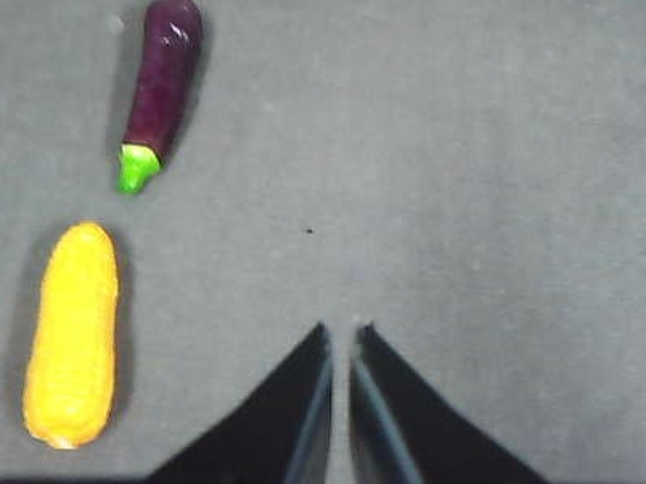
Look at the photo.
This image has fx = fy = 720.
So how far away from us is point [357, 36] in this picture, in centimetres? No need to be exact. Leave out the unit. 60
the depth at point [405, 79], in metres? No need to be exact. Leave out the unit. 0.59
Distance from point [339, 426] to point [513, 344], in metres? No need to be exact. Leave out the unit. 0.14
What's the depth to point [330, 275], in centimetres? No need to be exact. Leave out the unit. 49
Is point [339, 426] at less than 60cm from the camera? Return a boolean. true
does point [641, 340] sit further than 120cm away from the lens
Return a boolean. false
